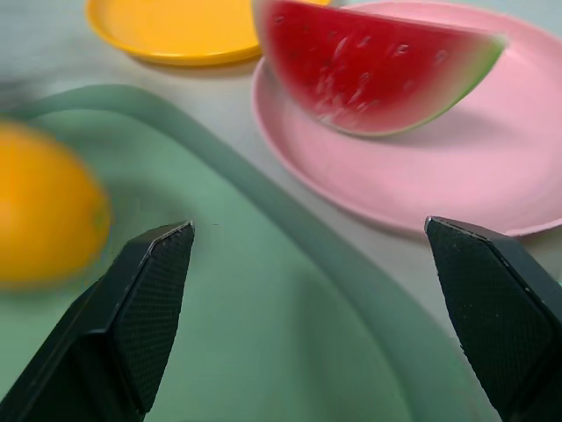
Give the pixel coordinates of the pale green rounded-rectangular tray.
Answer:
(263, 352)

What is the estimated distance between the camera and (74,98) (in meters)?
0.238

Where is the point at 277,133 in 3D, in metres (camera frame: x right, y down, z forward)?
(0.001, -0.044, 0.197)

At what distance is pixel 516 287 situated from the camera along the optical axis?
0.065m

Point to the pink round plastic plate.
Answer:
(457,185)

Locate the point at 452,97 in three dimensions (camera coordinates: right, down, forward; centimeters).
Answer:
(8.8, -5.7, 17.2)

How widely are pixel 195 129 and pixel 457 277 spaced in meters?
0.171

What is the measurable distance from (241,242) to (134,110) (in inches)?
5.01

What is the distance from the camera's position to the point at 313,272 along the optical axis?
0.511 feet

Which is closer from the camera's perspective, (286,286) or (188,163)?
(286,286)

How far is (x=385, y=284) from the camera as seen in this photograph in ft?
0.485

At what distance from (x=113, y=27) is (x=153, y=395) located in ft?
0.990

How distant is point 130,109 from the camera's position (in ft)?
0.748

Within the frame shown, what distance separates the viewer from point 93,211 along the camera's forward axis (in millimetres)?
142

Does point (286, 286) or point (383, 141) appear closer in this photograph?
point (286, 286)

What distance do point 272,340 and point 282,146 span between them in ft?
0.335

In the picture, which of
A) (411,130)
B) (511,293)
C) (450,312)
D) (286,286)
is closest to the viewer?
(511,293)

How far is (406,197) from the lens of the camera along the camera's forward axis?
180mm

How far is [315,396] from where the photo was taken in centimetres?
12.5
